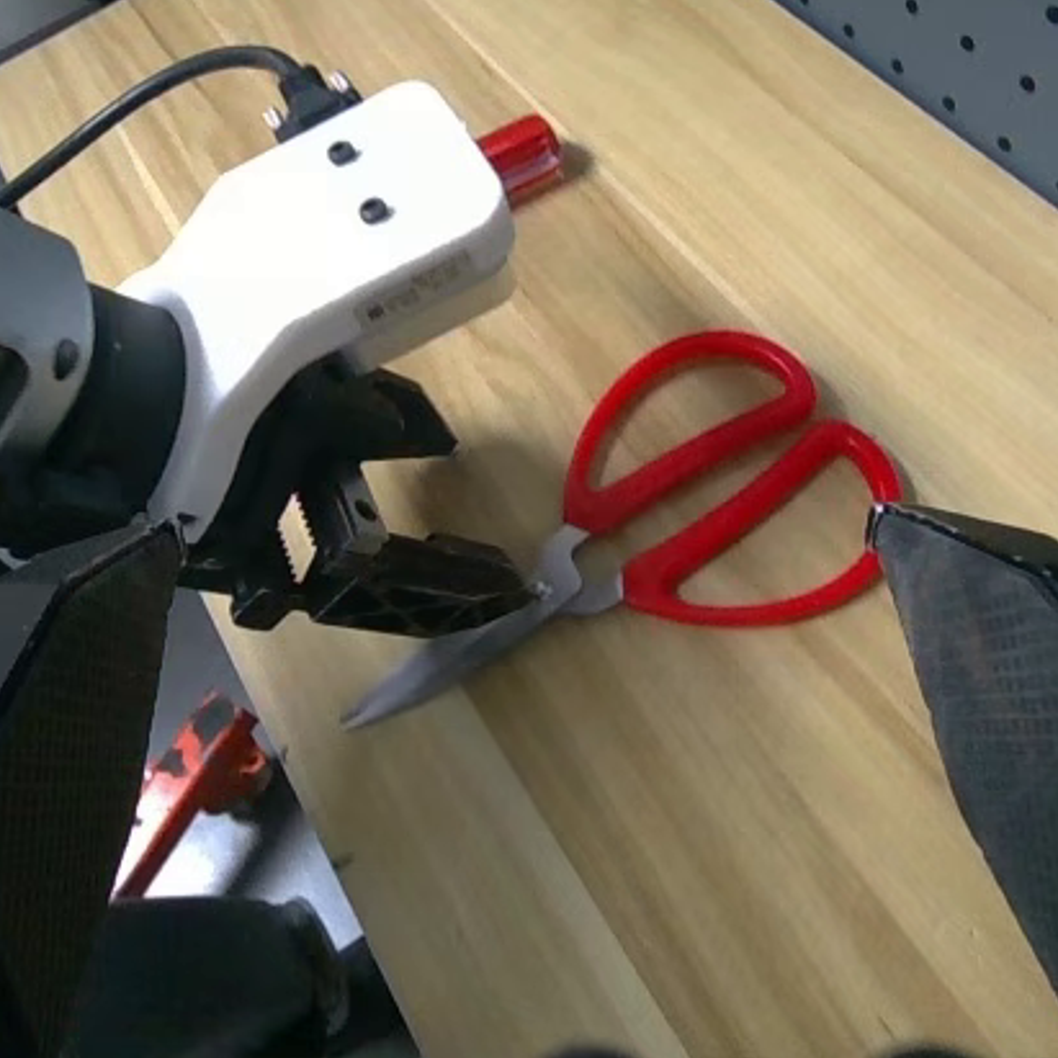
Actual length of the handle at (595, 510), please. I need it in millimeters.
My estimate is 78 mm.
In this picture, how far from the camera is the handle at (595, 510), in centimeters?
29.7 cm.
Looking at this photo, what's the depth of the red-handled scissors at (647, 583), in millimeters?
That's 281 mm.
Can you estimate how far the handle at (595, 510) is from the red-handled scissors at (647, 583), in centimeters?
2.7 cm
